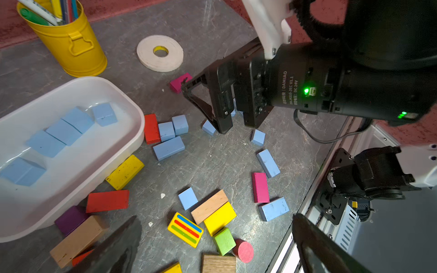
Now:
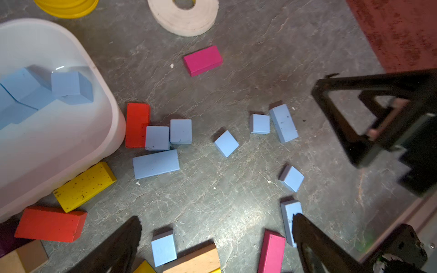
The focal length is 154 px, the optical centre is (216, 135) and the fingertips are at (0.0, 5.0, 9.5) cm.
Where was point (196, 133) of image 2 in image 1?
[189, 125]
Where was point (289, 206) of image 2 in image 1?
[261, 152]
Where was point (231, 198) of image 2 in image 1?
[223, 159]
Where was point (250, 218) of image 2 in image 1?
[239, 168]
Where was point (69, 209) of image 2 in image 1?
[118, 187]
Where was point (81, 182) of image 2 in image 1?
[123, 168]
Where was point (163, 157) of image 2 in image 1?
[172, 141]
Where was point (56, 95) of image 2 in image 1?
[97, 119]
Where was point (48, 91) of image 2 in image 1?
[90, 119]
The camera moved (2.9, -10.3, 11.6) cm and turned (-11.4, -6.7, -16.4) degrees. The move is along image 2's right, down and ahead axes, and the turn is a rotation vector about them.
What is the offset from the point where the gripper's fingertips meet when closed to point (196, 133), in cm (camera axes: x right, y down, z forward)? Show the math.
Same point in image 1: (189, 125)
Lens distortion: small
With the camera's turn undone = (189, 125) rotated by (11.4, 6.7, 16.4) degrees = (215, 89)
Disparity in y = 89 - 133 = -44 px
Pixels from centre = 89 - 135 = -46 px
Depth = (focal length * move down - pixels from centre * move ahead) / disparity = (154 * (-10.3) - (-46) * 11.6) / (-44) = (-1586.2 - (-533.6)) / (-44) = -1052.6 / (-44) = 23.9 cm
Right of the camera = (x - centre x) * depth / focal length = (196 - 216) * 23.9 / 154 = -3.1 cm
Down from the camera = (y - centre y) * depth / focal length = (133 - 135) * 23.9 / 154 = -0.3 cm
Offset = (right, down, depth) - fingertips = (-3.1, -0.3, 23.9) - (0.0, 5.0, 9.5) = (-3.1, -5.3, 14.4) cm
Would closing now pinch that exact spot? no
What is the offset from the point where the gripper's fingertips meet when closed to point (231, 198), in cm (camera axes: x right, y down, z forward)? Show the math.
Same point in image 1: (223, 159)
Lens distortion: small
With the camera's turn undone = (223, 159) rotated by (11.4, 6.7, 16.4) degrees = (238, 132)
Disparity in y = 132 - 198 = -66 px
Pixels from centre = 132 - 135 = -3 px
Depth = (focal length * move down - pixels from centre * move ahead) / disparity = (154 * (-10.3) - (-3) * 11.6) / (-66) = (-1586.2 - (-34.8)) / (-66) = -1551.4 / (-66) = 23.5 cm
Right of the camera ≈ 2.2 cm
Down from the camera ≈ 9.2 cm
Offset = (right, down, depth) - fingertips = (2.2, 9.2, 23.5) - (0.0, 5.0, 9.5) = (2.2, 4.2, 14.0) cm
Would closing now pinch that exact spot? no
